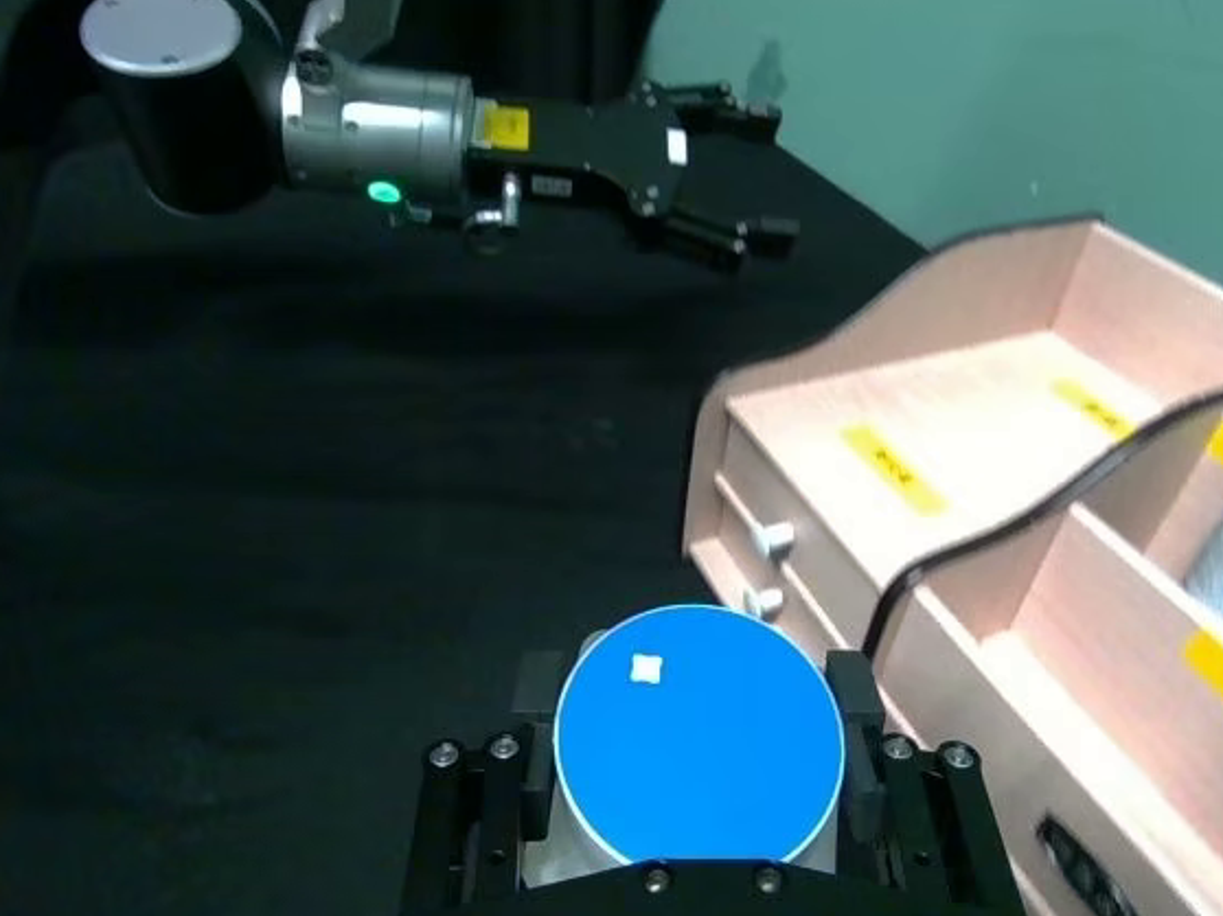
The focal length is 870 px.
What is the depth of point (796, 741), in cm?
13.6
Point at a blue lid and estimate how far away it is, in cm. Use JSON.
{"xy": [700, 735], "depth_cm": 13.8}
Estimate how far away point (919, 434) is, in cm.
32.4
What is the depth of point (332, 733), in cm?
30.0
